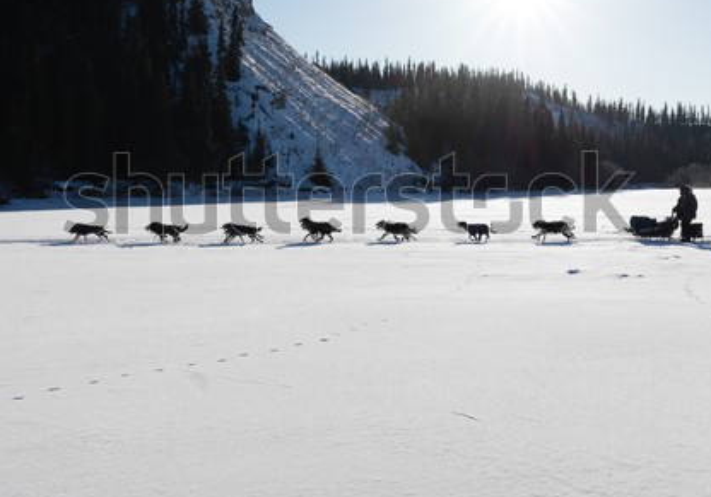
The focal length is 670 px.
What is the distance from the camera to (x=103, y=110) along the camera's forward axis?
69.7 metres

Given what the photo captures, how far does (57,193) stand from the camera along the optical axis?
55517mm

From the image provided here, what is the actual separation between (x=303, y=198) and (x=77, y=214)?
3275 centimetres

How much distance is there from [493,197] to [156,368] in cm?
6955

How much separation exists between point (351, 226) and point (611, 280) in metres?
18.8

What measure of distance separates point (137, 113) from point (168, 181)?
9.28 metres

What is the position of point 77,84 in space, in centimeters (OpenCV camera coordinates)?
(-2900, -1714, 6923)

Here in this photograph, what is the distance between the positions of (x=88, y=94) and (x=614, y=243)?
195ft

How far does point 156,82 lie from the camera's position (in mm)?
73693

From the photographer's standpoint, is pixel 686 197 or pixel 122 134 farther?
pixel 122 134

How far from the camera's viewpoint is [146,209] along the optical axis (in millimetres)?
45056

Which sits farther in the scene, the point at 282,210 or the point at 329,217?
the point at 282,210

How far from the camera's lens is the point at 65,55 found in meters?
75.5

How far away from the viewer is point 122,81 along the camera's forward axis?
242 ft

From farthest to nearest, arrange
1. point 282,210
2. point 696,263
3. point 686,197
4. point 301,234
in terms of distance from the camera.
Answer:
point 282,210 > point 301,234 > point 686,197 > point 696,263

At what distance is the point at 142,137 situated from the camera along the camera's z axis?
234ft

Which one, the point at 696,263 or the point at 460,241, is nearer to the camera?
the point at 696,263

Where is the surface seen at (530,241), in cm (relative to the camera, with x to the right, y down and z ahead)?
(591, -25, 2290)

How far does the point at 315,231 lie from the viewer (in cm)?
2306

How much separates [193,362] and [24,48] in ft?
230

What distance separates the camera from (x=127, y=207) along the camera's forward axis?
46245 mm

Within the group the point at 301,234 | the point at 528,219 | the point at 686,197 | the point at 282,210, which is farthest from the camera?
the point at 282,210

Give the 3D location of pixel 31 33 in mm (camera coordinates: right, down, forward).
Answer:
(-36905, -24538, 75166)
